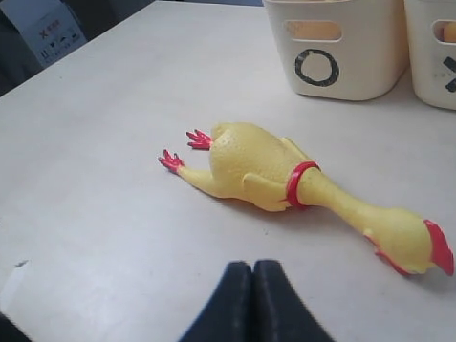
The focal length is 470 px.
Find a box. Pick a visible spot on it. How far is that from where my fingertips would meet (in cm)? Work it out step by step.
Where the fingertips would meet: at (250, 295), depth ~ 12.0 cm
Box: at (42, 19), depth ~ 164.4 cm
Forward = object depth - fingertip depth = 164.4 - 12.0 = 152.4 cm
Right of the fingertips ~ -72.6 cm
Down from the fingertips ~ -55.4 cm
Distance = sqrt(forward**2 + right**2 + down**2) = sqrt(152.4**2 + (-72.6)**2 + (-55.4)**2) = 177.7 cm
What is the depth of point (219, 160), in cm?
49.9
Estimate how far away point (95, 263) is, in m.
0.517
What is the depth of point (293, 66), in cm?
62.2
